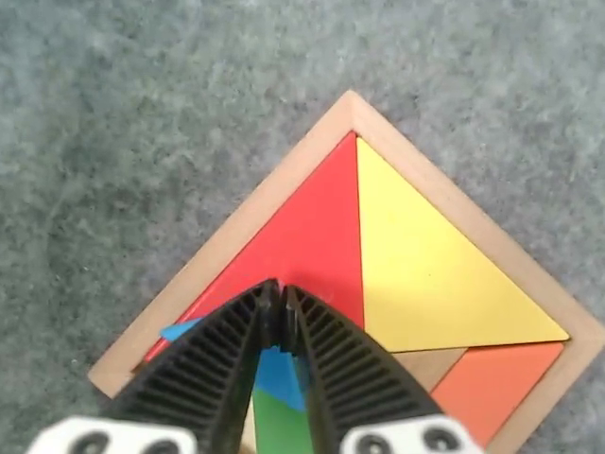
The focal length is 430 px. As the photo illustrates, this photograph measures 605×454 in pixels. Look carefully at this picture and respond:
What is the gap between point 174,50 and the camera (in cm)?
14.0

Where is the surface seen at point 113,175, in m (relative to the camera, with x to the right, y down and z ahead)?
(-0.064, -0.017, 0.138)

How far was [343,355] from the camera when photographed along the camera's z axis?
98 millimetres

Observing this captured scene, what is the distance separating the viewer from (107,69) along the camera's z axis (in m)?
0.14

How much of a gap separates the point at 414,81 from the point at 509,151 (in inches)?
1.63

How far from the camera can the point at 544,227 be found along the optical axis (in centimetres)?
15.1

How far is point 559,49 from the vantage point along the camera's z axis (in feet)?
0.50

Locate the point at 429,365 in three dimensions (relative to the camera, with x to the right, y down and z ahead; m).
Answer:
(0.038, 0.045, 0.138)

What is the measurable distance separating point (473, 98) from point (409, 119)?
0.93 inches

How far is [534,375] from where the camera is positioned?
0.462 feet

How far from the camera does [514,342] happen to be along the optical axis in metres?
0.14

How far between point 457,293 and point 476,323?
0.01 metres

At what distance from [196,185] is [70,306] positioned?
56 mm

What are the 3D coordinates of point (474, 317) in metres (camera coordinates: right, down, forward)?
(0.052, 0.029, 0.139)

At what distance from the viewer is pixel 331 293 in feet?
0.45

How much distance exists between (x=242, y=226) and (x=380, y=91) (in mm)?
66

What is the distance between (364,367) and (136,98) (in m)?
0.11

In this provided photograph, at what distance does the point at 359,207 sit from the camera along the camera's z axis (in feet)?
0.44
